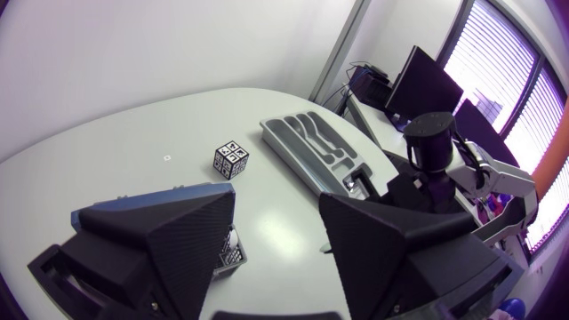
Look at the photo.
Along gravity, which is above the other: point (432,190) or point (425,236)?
Point (425,236).
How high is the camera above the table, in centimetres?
40.4 cm.
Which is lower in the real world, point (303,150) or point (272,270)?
Point (272,270).
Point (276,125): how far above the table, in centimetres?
3.8 cm.
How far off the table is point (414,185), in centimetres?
31.3 cm.
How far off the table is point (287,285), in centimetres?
0.0 cm.
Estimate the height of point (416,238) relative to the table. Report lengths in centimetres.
37.4 cm.
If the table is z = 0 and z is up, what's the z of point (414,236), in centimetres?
37.4 cm.
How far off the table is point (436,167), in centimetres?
33.3 cm.
